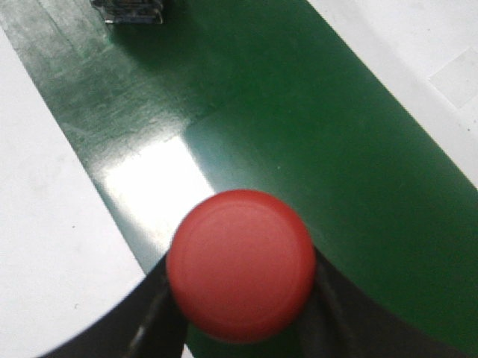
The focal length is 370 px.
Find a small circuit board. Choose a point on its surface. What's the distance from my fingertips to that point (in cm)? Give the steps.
Where the fingertips would meet: pixel (246, 271), depth ≈ 11.7 cm
Small circuit board: pixel (116, 11), depth ≈ 19.6 cm
Ahead = object depth - fingertip depth = 19.6 - 11.7 = 7.9 cm
Right of the fingertips ≈ -6.6 cm
Down from the fingertips ≈ -11.6 cm
Distance = √(ahead² + right² + down²) = √(7.9² + (-6.6)² + (-11.6)²) = 15.5 cm
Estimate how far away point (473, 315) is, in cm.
15.7
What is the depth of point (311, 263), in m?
0.093
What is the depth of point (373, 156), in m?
0.178
